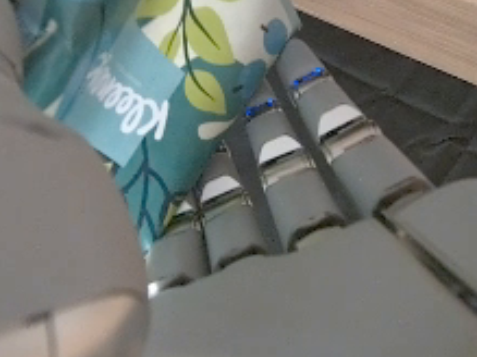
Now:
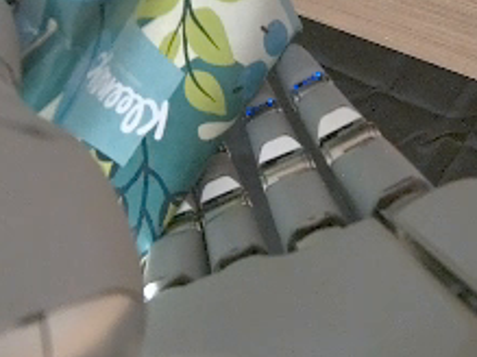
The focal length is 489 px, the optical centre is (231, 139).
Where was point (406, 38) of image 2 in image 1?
[415, 44]
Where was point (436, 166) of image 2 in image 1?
[439, 170]
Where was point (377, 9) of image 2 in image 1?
[389, 16]
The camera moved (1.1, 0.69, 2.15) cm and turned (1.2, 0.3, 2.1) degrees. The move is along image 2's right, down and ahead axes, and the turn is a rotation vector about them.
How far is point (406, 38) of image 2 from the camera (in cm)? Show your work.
In image 1: (415, 44)
Lens distortion: small, but non-square pixels can throw off triangulation
Estimated depth ≈ 55.2 cm
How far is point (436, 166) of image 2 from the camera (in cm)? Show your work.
In image 1: (439, 170)
Lens distortion: small
Without the rotation = (439, 170) rotated by (-1.2, -0.3, -2.1) degrees = (437, 173)
Disparity in y = 173 − 166 = 7 px, too small to triangulate
Estimated depth ≈ 54.5 cm
